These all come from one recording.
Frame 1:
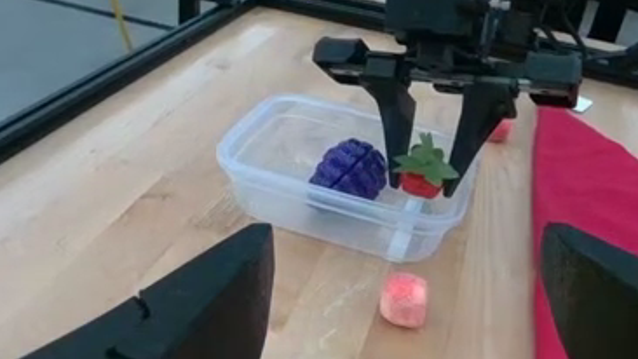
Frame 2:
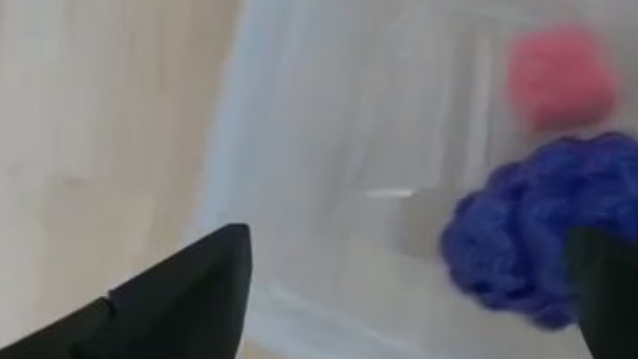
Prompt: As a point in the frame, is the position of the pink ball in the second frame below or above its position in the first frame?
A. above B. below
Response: A.

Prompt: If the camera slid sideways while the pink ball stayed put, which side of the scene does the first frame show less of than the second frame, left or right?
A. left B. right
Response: A.

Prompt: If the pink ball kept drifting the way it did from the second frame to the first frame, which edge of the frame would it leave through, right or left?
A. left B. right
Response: A.

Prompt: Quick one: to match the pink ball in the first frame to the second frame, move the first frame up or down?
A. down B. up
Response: B.

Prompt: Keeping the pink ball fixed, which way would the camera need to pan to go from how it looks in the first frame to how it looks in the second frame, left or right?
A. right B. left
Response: B.

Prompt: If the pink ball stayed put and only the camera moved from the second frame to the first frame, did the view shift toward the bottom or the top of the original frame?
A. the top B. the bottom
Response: A.

